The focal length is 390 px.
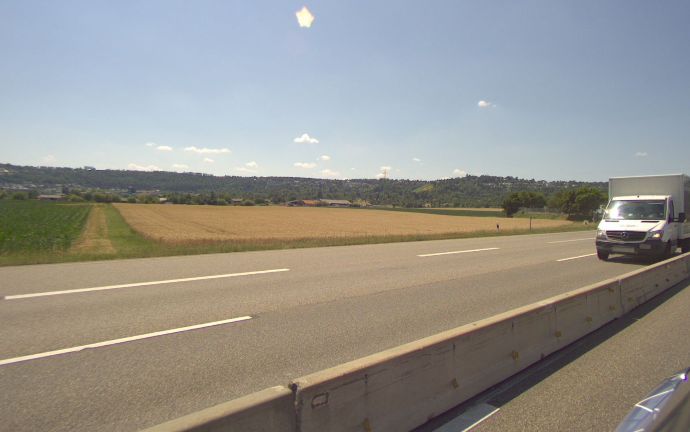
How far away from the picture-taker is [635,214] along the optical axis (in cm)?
1391

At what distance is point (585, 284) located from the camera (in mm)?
8675

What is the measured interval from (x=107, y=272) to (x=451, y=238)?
18997 millimetres

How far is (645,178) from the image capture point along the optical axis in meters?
14.8

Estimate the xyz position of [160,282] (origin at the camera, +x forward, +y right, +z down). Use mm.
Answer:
(8220, -3950, 1368)

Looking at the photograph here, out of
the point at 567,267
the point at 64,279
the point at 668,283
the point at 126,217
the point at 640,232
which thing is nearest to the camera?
the point at 668,283

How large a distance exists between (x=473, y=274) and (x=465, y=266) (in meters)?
1.63

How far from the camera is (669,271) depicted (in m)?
8.31

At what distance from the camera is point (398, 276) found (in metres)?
9.57

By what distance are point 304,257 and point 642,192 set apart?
42.3 ft

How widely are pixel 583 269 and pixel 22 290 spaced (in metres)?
13.4

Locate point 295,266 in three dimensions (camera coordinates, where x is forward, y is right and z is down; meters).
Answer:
(11.00, -1.40, 1.37)

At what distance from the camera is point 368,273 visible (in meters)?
9.83

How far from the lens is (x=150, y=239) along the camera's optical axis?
27.1 meters

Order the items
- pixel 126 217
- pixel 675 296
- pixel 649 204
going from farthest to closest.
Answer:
pixel 126 217 → pixel 649 204 → pixel 675 296

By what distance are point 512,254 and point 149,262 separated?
1270 centimetres

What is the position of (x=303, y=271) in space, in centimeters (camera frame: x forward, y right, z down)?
(1021, -109, 140)

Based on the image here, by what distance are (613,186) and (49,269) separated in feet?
63.0

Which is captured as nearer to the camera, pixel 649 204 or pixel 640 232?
pixel 640 232

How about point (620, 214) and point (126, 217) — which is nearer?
point (620, 214)

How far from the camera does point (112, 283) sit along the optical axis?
8.17 meters

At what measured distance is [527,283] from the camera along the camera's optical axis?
8701mm

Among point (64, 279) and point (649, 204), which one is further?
point (649, 204)
